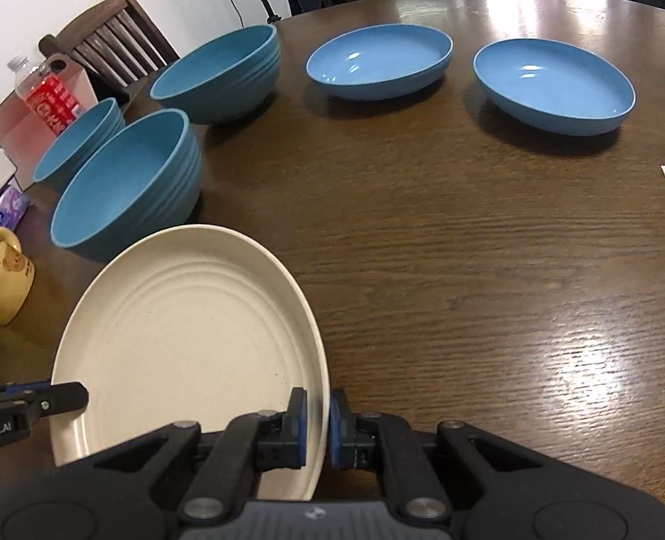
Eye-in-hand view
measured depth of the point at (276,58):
33.2 cm
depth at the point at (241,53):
41.0 cm
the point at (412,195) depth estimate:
26.2 cm
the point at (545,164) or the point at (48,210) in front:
the point at (545,164)
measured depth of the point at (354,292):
23.1 cm
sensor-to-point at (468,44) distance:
37.8 cm
